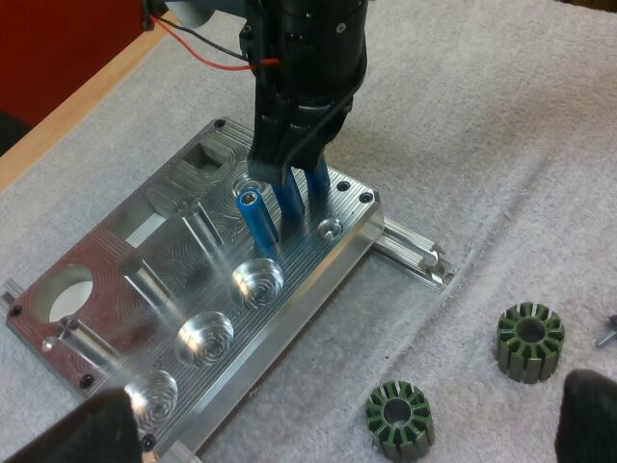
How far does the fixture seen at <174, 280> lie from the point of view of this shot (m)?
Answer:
0.421 m
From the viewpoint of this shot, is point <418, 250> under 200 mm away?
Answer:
No
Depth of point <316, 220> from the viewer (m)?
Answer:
0.424 m
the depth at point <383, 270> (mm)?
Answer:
454 mm
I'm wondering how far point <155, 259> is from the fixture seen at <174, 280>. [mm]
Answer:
27 mm
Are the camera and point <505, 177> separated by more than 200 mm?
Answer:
Yes
